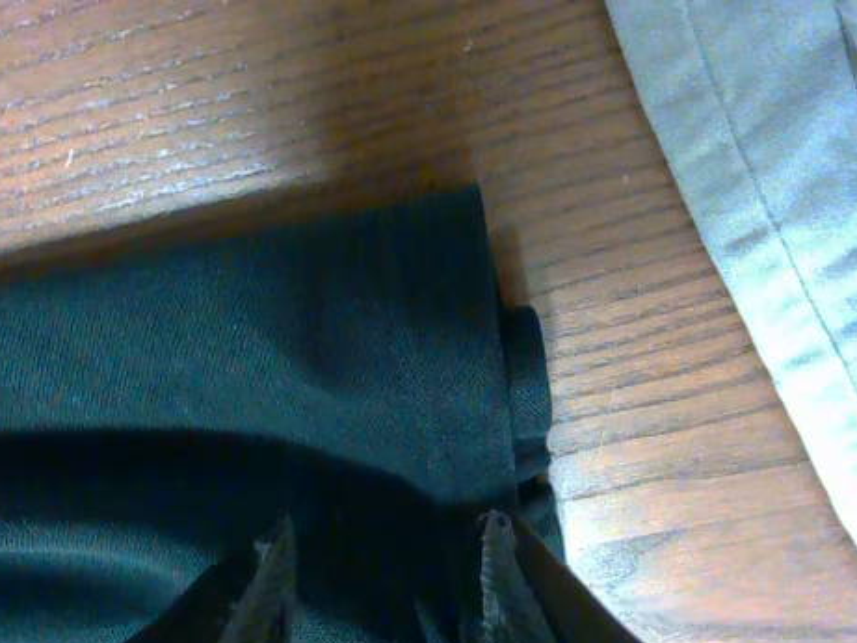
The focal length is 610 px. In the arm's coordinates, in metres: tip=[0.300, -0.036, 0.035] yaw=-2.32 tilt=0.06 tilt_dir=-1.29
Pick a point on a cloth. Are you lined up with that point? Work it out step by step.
Cloth: at (811, 99)
Where the gripper would land: (385, 438)
Offset right in the image: about 0.077 m
Offset up in the image: about 0.067 m
Image right, in the arm's axes = (cos(yaw), sin(yaw)) = (cos(-2.32), sin(-2.32)) = (-0.681, -0.732)
Image up, in the arm's axes = (-sin(yaw), cos(yaw)) = (0.732, -0.681)
Move = offset right * image right + offset up * image up = 0.077 * (-0.681, -0.732) + 0.067 * (0.732, -0.681) = (-0.003, -0.102) m
New position = tip + move = (0.300, -0.036) + (-0.003, -0.102) = (0.297, -0.138) m
Distance to move = sqrt((-0.003)^2 + (-0.102)^2) = 0.102 m
Lined up (within 0.02 m)? 0.102 >= 0.02, so no
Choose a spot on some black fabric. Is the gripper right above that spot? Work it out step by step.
Black fabric: at (71, 426)
Where the gripper would land: (385, 438)
Offset right in the image: about -0.069 m
Offset up in the image: about -0.002 m
Image right, in the arm's axes = (cos(yaw), sin(yaw)) = (cos(-2.32), sin(-2.32)) = (-0.681, -0.732)
Image up, in the arm's axes = (-sin(yaw), cos(yaw)) = (0.732, -0.681)
Move = offset right * image right + offset up * image up = -0.069 * (-0.681, -0.732) + (-0.002) * (0.732, -0.681) = (0.046, 0.052) m
New position = tip + move = (0.300, -0.036) + (0.046, 0.052) = (0.346, 0.016) m
Distance to move = sqrt(0.046^2 + 0.052^2) = 0.069 m
Lined up (within 0.02 m)? 0.069 >= 0.02, so no
